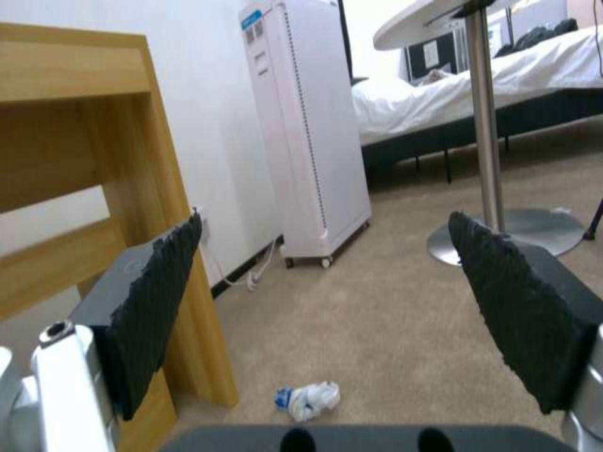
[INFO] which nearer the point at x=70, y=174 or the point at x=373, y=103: the point at x=70, y=174
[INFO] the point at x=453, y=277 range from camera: 1063 mm
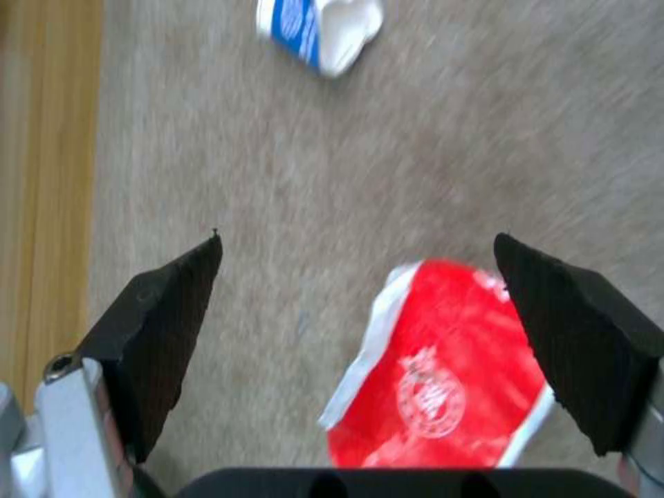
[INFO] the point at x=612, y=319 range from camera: 76 mm
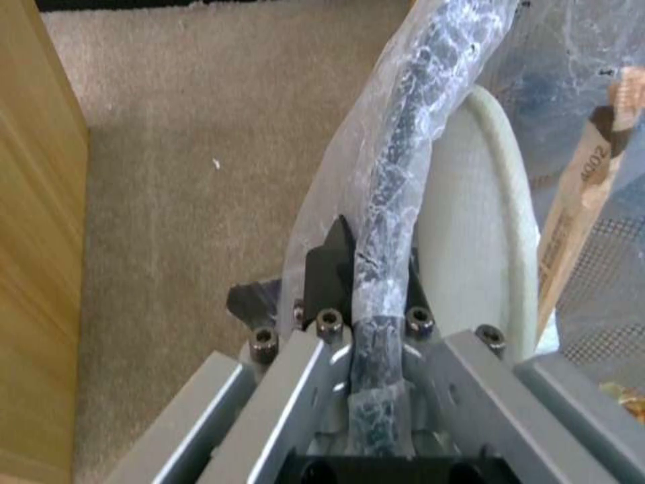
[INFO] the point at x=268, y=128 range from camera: 558 mm
